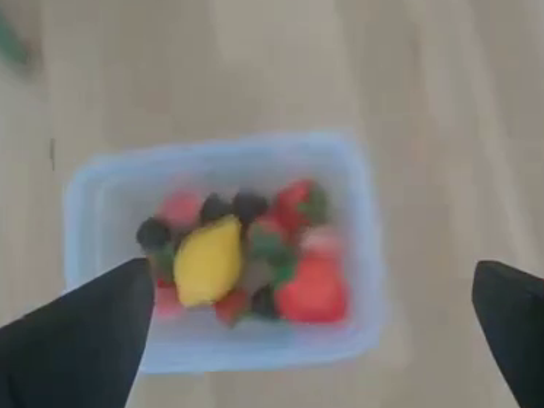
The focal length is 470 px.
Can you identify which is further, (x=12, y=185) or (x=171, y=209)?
(x=12, y=185)

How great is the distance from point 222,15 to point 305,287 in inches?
8.60

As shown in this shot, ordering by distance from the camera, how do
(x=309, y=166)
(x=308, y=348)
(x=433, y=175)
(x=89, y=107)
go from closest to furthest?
(x=308, y=348) < (x=309, y=166) < (x=433, y=175) < (x=89, y=107)

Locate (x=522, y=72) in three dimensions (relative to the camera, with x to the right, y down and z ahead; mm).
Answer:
(177, -93, 337)

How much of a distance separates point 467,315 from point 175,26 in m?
0.300

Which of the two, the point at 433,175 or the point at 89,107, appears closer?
the point at 433,175

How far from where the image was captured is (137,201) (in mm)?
343

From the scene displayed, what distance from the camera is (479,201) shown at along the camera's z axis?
32.5 cm

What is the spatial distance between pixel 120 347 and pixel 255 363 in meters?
0.161

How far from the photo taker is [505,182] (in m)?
0.326

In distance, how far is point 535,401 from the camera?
0.085 meters

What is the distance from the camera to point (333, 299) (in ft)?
0.943

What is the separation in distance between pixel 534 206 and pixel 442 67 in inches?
4.56

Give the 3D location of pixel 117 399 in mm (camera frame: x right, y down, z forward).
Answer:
(-31, 40, 94)

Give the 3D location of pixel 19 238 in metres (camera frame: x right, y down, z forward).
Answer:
(-0.192, 0.026, 0.352)

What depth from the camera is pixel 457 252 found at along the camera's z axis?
0.321m

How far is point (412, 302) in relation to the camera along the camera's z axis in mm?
318

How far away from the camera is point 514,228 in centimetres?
32.0

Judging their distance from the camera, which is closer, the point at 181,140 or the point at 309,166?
the point at 309,166

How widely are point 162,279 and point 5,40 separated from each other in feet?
0.783

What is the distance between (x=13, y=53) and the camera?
37.7 cm

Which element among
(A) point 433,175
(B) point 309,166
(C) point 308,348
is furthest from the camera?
(A) point 433,175

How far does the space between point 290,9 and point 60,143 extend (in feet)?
0.670
